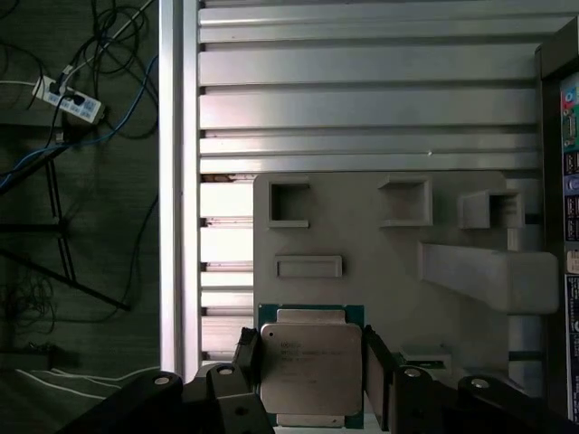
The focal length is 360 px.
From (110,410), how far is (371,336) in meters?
0.10

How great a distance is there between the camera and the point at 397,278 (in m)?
0.30

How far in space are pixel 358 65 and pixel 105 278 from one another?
3.759 ft

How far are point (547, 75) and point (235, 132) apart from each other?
26.4 centimetres

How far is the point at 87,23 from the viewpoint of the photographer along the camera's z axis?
1.20 metres

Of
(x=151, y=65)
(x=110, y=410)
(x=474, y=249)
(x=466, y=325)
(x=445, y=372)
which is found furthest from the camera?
(x=151, y=65)

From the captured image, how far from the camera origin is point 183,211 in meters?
0.32

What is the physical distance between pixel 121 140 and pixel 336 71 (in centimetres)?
107.1

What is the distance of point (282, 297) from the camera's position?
0.31 m

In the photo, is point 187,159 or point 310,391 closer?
point 310,391

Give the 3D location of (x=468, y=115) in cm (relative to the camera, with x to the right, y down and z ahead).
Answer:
(15.9, -9.5, 31.3)

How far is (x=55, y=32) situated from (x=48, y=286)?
865 millimetres

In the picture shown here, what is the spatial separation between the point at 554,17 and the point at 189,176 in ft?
1.15

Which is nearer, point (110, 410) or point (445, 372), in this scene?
point (110, 410)

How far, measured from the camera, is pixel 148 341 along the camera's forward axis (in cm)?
116.9

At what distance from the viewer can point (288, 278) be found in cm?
30.7

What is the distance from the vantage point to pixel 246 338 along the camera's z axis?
14.6 cm

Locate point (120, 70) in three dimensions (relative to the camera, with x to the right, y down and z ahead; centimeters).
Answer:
(-56.3, -51.9, 119.8)

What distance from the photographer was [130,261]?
46.67 inches

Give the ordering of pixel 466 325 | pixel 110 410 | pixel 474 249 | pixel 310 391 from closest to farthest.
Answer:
pixel 110 410, pixel 310 391, pixel 474 249, pixel 466 325

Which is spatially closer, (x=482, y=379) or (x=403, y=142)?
(x=482, y=379)

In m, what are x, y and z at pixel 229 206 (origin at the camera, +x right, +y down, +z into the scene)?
(-0.052, -0.015, 0.322)

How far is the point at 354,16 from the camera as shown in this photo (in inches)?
12.59
